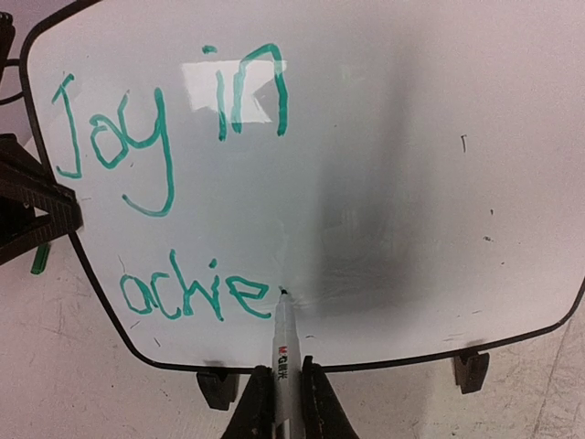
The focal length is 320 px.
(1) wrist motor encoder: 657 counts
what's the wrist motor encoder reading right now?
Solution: the wrist motor encoder reads 657 counts.
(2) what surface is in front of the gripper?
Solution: a whiteboard with a dark rim
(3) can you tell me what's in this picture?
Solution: a black gripper is holding a pale marker against a whiteboard that has green handwriting on it.
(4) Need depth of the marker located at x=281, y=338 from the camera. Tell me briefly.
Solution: Roughly 0.11 metres from the viewpoint.
